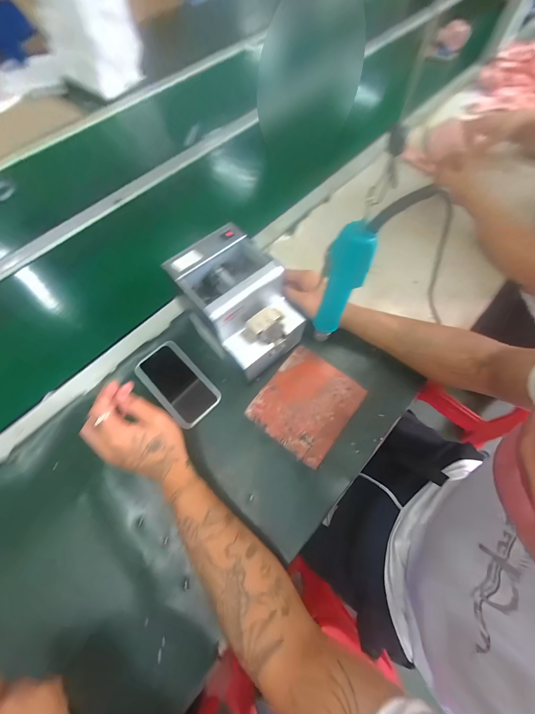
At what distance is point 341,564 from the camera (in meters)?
0.519

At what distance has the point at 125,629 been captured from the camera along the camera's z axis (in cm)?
36.3

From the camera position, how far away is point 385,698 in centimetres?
21.8

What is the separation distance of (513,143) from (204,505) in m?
1.037

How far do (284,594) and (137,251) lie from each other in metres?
1.244

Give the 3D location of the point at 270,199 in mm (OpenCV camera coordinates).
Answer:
(17, -833, 1460)

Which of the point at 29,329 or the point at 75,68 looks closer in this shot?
the point at 29,329

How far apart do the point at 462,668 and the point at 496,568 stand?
79 mm

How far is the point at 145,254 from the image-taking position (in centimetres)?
117.4

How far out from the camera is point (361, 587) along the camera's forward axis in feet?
1.622

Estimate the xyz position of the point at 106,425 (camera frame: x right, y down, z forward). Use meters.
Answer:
(-0.197, 0.084, 0.338)

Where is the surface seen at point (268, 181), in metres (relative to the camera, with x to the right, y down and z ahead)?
(0.005, -0.892, 1.401)

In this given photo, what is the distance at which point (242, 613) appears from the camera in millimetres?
294

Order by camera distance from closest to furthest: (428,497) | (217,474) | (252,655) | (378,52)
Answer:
(252,655) → (217,474) → (428,497) → (378,52)

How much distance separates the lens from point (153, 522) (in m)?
0.395

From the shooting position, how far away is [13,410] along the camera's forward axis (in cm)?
50.2

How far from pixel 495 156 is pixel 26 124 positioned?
1338 millimetres

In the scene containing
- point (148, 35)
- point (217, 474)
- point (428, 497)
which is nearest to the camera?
point (217, 474)

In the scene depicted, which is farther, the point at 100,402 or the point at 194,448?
the point at 194,448

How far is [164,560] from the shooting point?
380 mm

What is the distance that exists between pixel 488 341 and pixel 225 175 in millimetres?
1309

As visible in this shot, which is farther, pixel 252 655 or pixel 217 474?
pixel 217 474

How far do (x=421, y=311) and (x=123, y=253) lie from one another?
114.0 centimetres
